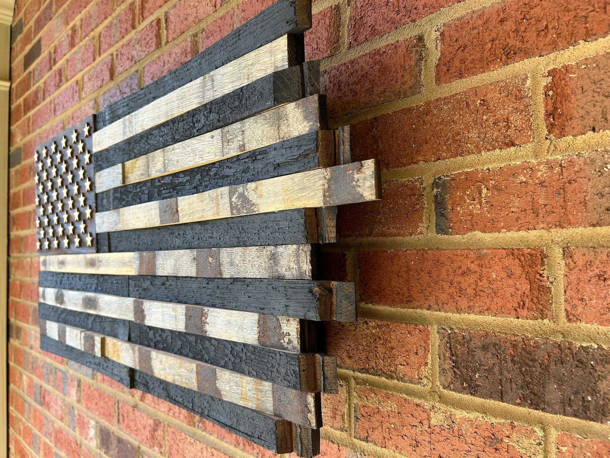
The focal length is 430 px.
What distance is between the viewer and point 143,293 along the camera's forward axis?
815 mm

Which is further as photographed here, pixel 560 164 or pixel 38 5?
pixel 38 5

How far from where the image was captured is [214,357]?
0.66 meters

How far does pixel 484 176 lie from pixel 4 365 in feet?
6.70

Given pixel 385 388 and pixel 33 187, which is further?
pixel 33 187

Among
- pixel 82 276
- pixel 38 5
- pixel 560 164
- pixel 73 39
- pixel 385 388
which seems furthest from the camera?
pixel 38 5

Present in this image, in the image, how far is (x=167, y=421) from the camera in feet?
3.08

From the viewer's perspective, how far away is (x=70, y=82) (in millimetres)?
1307

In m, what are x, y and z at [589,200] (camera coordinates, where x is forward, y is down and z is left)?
(0.41, -0.03, -0.27)

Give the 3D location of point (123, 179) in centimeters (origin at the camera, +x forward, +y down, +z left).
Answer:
(86, -10, 36)

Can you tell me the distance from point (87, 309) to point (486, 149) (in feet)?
2.93

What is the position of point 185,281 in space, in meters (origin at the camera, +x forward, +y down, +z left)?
(0.71, 0.09, 0.20)

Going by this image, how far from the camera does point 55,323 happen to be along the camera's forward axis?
1111mm

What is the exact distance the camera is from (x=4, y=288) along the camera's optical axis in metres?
1.76

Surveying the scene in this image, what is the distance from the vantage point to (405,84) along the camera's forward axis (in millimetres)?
554

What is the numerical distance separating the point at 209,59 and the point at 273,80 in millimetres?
178

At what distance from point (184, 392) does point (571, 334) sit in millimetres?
573

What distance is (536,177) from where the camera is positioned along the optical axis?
0.44 metres

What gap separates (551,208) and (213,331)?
467 millimetres

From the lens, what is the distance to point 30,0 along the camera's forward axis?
160cm

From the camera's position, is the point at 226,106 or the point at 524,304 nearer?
the point at 524,304

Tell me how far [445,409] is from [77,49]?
4.41 feet

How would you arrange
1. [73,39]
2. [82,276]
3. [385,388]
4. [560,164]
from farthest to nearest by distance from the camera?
[73,39], [82,276], [385,388], [560,164]
